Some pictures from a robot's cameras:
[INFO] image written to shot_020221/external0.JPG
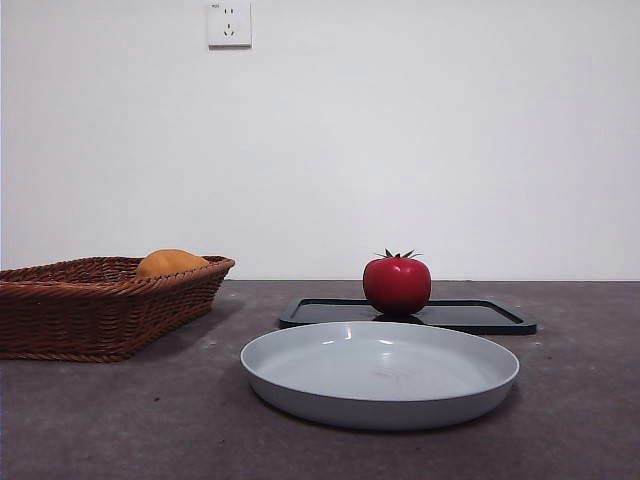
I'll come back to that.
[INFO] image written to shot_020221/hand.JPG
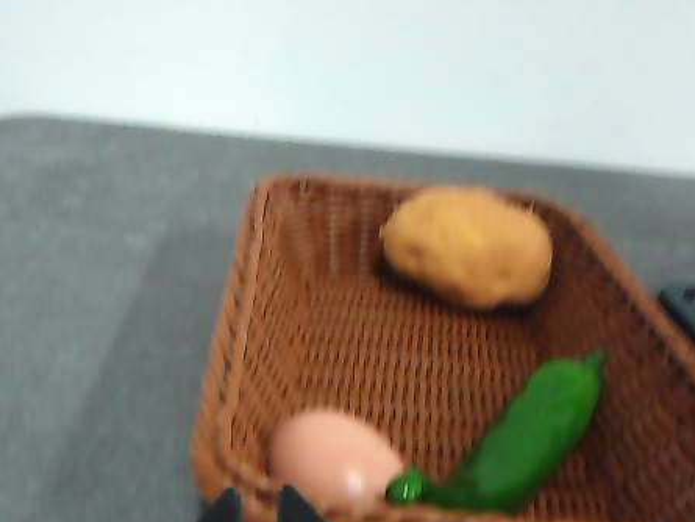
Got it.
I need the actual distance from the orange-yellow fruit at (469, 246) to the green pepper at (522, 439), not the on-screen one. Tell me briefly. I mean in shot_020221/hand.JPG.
Around 0.136 meters, point to point.
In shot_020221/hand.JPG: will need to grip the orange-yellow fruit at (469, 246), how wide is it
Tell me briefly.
0.092 meters wide.
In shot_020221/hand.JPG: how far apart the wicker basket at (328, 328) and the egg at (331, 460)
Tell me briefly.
roughly 0.153 meters
